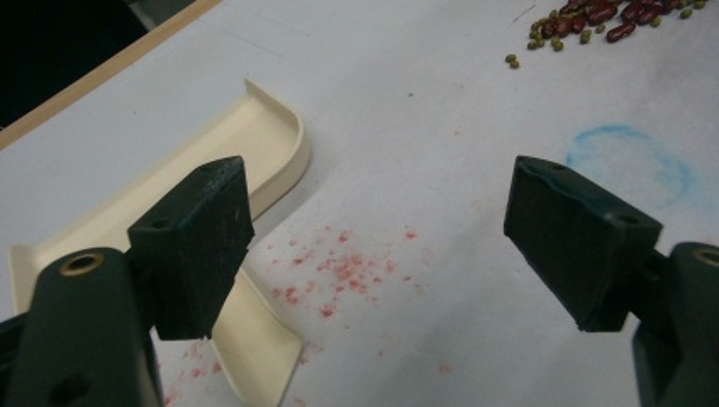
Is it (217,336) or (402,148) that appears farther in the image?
(402,148)

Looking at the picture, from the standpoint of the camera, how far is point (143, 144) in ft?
0.879

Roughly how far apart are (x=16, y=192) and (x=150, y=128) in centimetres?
11.0

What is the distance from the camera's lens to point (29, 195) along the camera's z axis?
10.56 inches

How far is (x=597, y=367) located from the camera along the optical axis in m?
0.124

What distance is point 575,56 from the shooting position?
20.6 centimetres

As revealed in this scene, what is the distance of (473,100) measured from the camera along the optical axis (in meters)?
0.208

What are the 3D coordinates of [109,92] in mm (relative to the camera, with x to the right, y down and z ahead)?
(-226, -101, 330)

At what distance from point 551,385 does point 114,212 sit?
0.252 metres

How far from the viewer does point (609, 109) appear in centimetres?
18.1

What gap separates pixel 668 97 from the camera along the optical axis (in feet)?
0.578

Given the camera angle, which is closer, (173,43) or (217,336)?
(217,336)

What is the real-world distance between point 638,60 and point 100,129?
0.372 metres

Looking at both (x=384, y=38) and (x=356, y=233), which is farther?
(x=384, y=38)

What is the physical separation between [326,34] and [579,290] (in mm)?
268

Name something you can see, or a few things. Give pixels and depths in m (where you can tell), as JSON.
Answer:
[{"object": "beans", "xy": [594, 17], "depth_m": 0.215}, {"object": "dustpan", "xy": [261, 134], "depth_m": 0.236}, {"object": "faint blue ring", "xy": [626, 160]}]

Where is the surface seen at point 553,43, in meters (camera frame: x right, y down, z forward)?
(0.113, -0.094, 0.213)

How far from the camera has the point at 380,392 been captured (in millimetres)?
137
